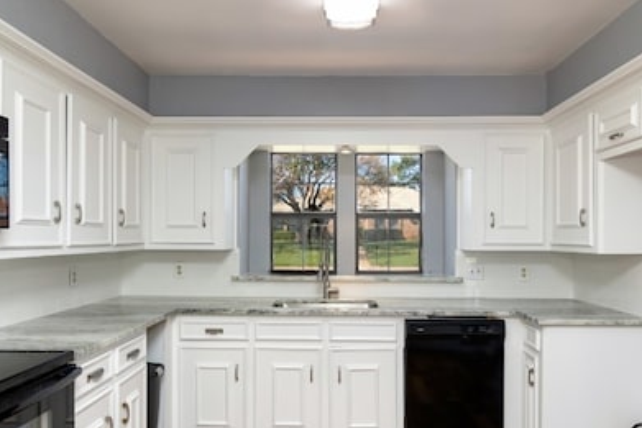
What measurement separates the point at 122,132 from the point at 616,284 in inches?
122

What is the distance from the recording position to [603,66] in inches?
112

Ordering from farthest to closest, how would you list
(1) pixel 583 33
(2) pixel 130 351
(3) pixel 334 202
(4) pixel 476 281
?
(3) pixel 334 202 → (4) pixel 476 281 → (1) pixel 583 33 → (2) pixel 130 351

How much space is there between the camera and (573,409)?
2704 millimetres

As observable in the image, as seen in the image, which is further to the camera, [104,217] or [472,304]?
[472,304]

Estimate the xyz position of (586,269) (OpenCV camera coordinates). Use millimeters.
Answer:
(1804, 383, 3397)

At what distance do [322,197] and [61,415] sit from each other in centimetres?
328

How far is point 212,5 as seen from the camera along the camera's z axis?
2.61 m

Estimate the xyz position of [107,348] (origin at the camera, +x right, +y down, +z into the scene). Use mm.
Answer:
(-940, 597, 2220)

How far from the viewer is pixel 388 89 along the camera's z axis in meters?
3.63

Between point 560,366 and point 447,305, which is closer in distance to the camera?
point 560,366

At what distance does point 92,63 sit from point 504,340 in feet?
9.50

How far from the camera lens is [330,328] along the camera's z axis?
3114 mm

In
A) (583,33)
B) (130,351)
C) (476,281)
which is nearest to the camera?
(130,351)

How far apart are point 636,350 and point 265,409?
2148 mm

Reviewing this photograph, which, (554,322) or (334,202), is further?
(334,202)

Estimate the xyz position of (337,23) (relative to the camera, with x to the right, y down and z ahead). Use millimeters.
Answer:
(80, -907, 2486)

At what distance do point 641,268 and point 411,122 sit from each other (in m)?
1.63

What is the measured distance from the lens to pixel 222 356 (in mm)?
3124

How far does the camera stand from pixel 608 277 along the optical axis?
3.12 m

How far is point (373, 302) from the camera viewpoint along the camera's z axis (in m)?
3.41

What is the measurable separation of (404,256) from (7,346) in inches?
135

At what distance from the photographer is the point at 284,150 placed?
15.4ft
